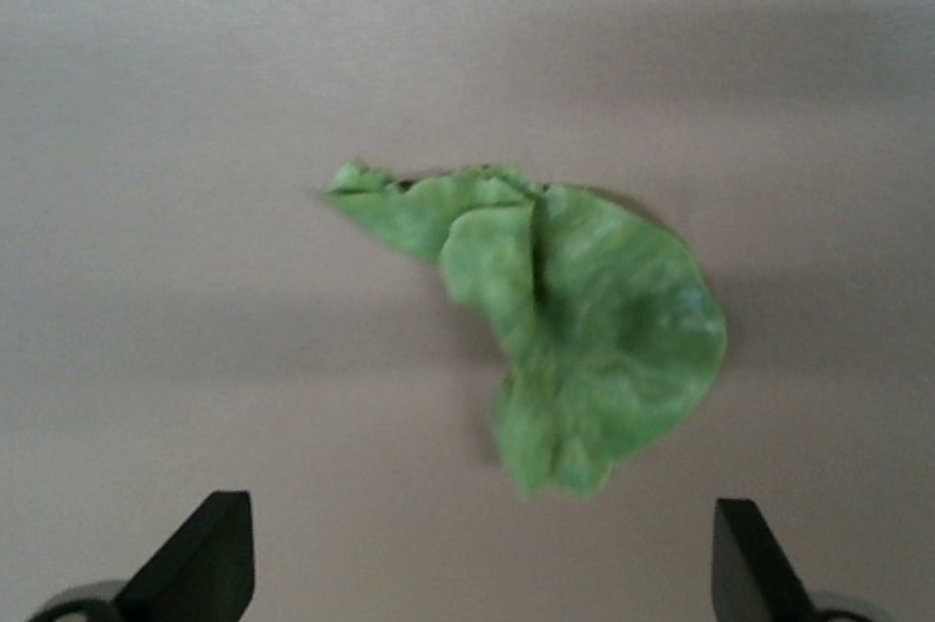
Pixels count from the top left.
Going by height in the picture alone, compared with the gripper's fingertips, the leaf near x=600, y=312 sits higher.
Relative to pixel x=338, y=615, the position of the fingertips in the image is higher.
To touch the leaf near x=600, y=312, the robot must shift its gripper 3.2 centimeters right, 3.1 centimeters up and 9.4 centimeters forward.
